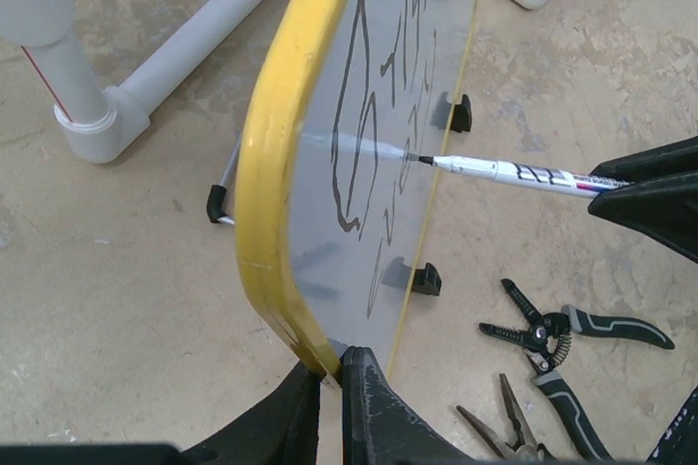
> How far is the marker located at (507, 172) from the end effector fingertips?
about 122mm
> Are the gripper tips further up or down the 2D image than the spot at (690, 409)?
up
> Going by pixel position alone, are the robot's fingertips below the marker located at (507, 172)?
yes
